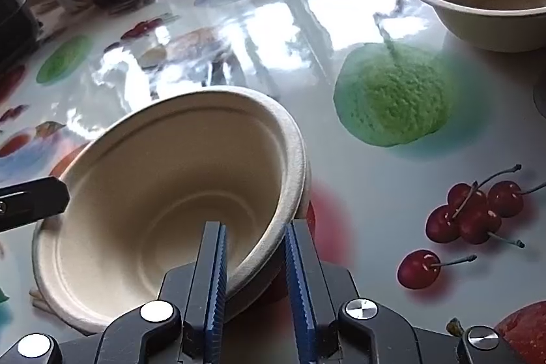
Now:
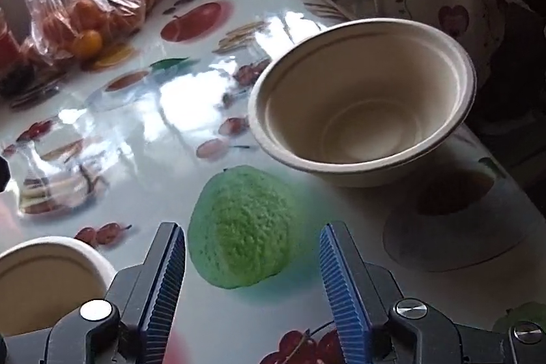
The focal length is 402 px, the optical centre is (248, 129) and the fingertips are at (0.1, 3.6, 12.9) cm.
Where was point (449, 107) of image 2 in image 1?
out of view
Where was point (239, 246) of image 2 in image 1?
[392, 109]
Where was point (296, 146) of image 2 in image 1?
[449, 1]
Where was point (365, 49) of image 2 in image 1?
out of view
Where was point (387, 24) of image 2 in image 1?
out of view
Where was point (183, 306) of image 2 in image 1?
[338, 168]
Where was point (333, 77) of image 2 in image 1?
out of view
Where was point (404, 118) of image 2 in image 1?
[533, 0]
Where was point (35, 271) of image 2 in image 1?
[172, 126]
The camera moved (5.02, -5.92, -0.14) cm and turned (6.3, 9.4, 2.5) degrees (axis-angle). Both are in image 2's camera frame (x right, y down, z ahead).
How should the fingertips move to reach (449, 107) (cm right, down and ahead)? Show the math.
Same point in image 1: out of view, so can't triangulate
Estimated depth ≈ 20.1 cm
Right of the camera ≈ 11.1 cm
Down from the camera ≈ -1.2 cm
Offset = (right, down, depth) - fingertips = (11.1, -1.2, 20.1) - (0.1, 3.6, 12.9) = (11.0, -4.8, 7.2) cm
Is that point where the fingertips would close? no
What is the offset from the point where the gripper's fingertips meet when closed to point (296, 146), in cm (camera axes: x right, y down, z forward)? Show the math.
Same point in image 1: (449, 1)
Lens distortion: too large to triangulate
Estimated depth ≈ 24.2 cm
Right of the camera = (x - centre x) × depth / focal length = (296 - 248) × 24.2 / 402 = 2.9 cm
Down from the camera = (y - centre y) × depth / focal length = (146 - 129) × 24.2 / 402 = 1.0 cm
Offset = (right, down, depth) - fingertips = (2.9, 1.0, 24.2) - (0.1, 3.6, 12.9) = (2.8, -2.6, 11.3) cm
Is that point where the fingertips would close? no
